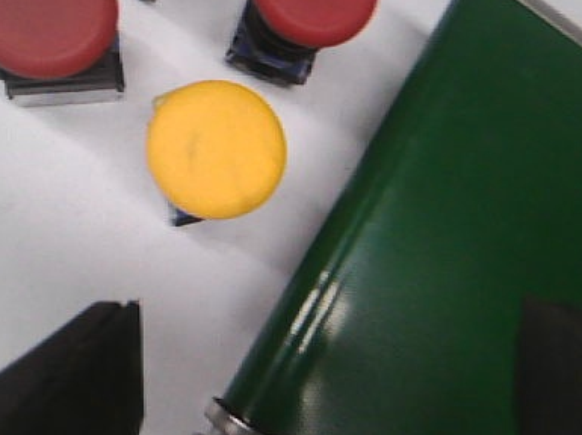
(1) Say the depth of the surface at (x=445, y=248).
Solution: It's 21.8 cm away.
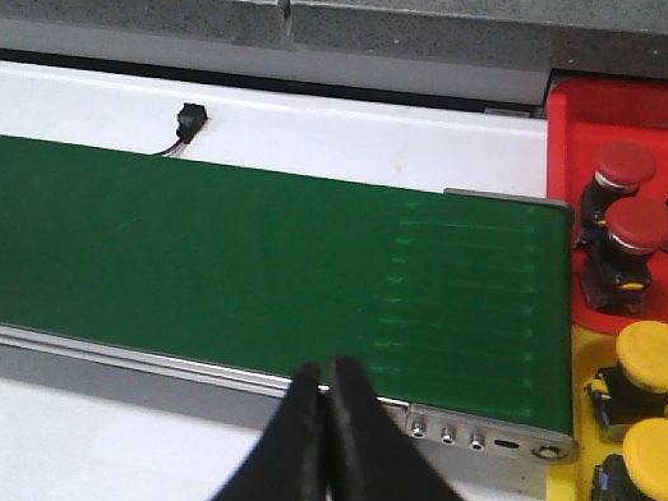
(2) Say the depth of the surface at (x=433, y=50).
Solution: It's 51.6 cm away.
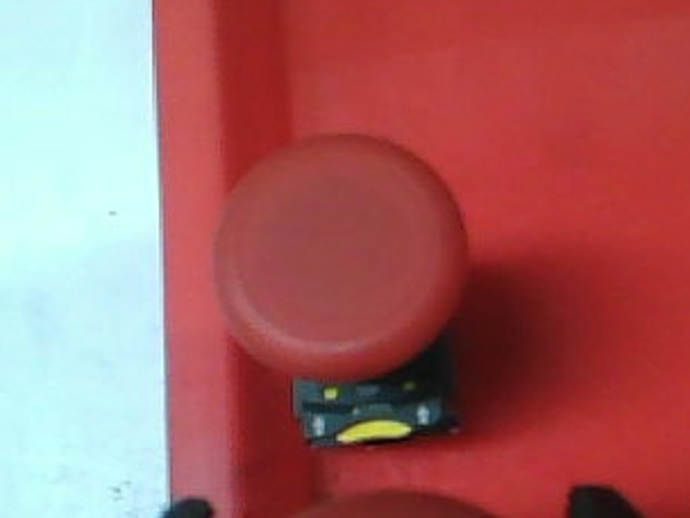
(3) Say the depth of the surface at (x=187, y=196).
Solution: It's 22.3 cm away.
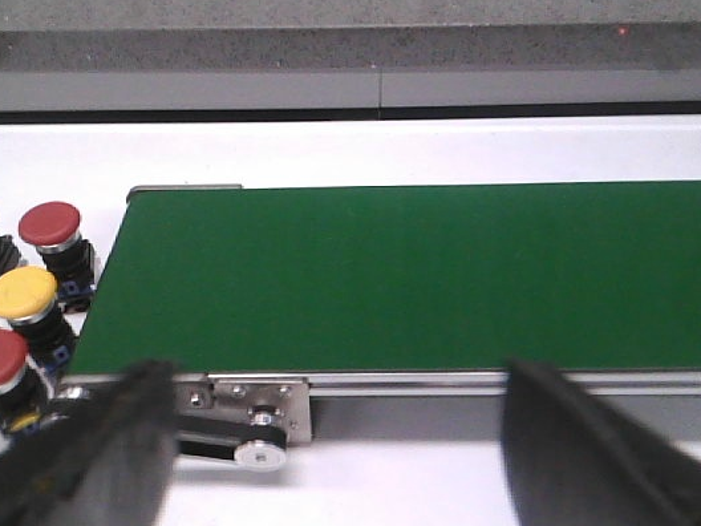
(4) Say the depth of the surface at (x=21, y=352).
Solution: It's 34.6 cm away.
